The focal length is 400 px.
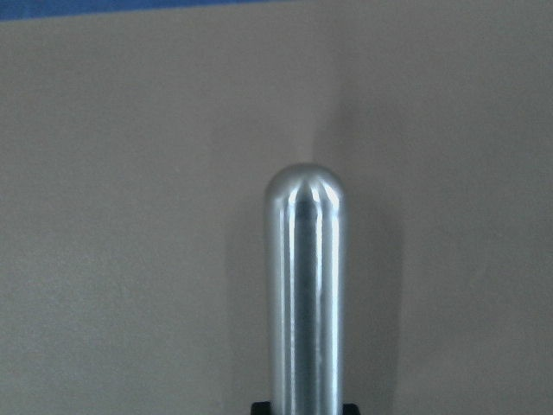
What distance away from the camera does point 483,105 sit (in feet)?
0.420

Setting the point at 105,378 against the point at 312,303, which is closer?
the point at 312,303

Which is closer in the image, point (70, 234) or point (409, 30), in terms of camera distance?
point (409, 30)

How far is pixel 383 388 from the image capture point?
0.546 feet

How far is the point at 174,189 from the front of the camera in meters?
0.142

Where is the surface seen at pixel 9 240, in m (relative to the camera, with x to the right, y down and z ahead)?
(-0.102, 0.012, 0.153)

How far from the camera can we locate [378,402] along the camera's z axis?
16.9 cm

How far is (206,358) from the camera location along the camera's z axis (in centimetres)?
16.5

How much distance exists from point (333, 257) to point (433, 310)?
47mm

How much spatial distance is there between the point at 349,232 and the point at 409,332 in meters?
0.049

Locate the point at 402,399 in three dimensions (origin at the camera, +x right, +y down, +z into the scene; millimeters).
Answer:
(52, 79, 168)

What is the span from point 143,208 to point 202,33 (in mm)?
63

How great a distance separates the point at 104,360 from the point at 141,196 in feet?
0.252

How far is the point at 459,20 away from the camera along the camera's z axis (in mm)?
121

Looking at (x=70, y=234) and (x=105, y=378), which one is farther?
(x=105, y=378)

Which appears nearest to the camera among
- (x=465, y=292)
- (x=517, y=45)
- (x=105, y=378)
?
(x=517, y=45)

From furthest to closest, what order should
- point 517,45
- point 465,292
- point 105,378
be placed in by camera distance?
point 105,378 → point 465,292 → point 517,45

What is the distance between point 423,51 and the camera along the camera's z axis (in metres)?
0.124

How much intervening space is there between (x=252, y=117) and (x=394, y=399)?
129 millimetres

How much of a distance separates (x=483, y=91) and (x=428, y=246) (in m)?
0.055

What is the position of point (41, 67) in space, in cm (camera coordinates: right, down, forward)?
(-7.7, -4.7, 13.1)

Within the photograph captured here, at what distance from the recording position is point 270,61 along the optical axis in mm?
127

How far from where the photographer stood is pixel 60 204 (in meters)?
0.147
